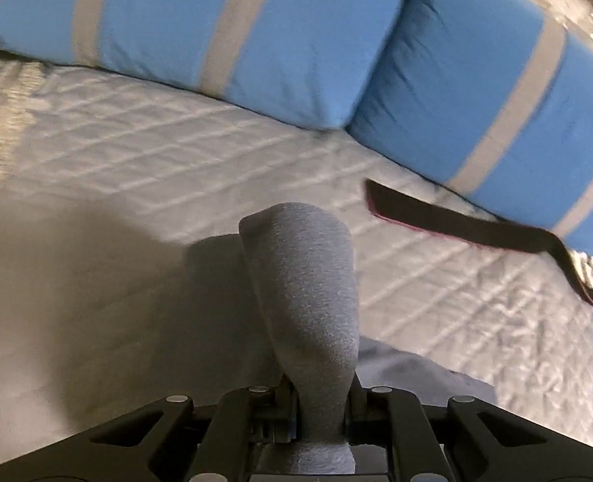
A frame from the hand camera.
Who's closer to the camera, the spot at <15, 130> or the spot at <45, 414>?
the spot at <45, 414>
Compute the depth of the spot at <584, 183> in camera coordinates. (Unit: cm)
approximately 48cm
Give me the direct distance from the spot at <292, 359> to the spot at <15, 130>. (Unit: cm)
approximately 49cm
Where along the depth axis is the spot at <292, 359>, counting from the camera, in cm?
approximately 11cm
